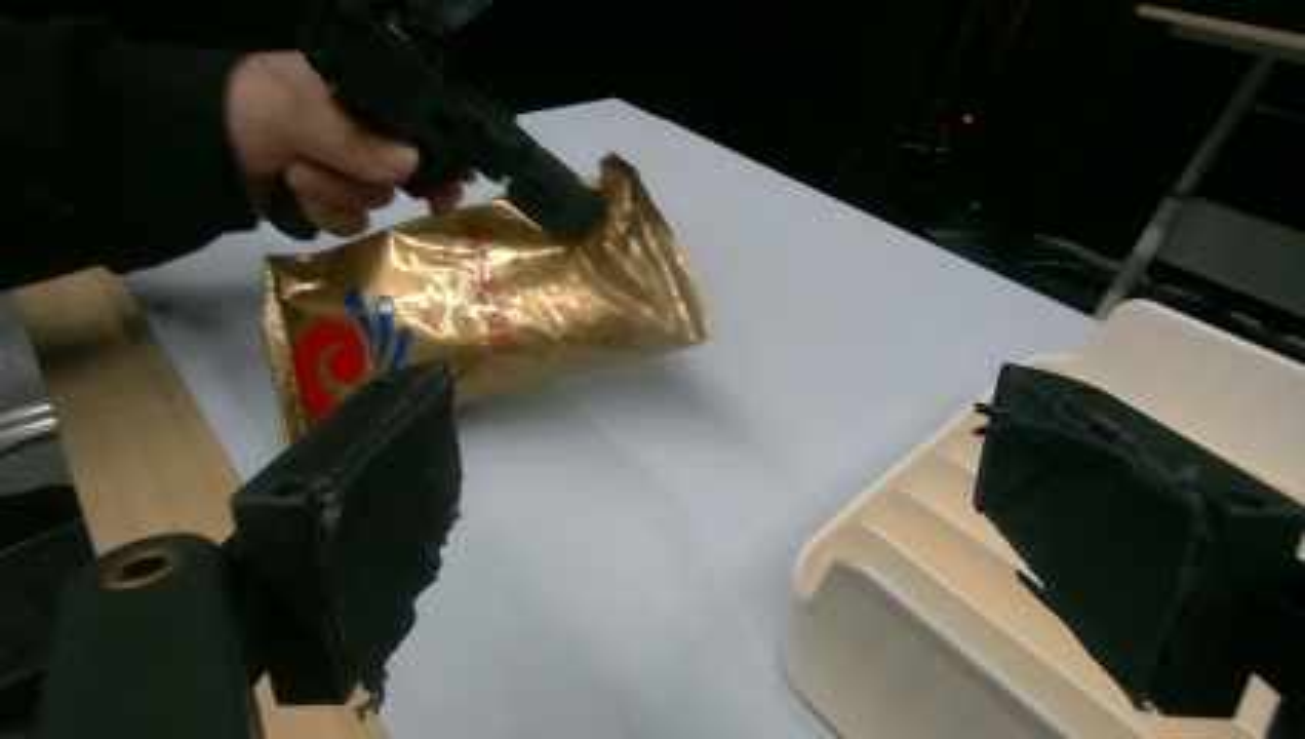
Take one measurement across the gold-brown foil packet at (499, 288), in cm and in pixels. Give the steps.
True size ≈ 18.3 cm
Endpoints: (268, 348), (677, 243)
Apparent size = √((677 − 268)² + (348 − 243)²) = 422 px
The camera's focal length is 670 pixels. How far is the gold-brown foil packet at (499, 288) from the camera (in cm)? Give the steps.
Distance = focal length × true size / apparent size = 670 × 18.3 / 422 = 29.1 cm
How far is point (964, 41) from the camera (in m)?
1.854
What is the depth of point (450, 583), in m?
0.260
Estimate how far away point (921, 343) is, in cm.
42.3
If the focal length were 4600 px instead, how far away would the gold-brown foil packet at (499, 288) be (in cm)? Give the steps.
Distance = focal length × true size / apparent size = 4600 × 18.3 / 422 = 199.5 cm
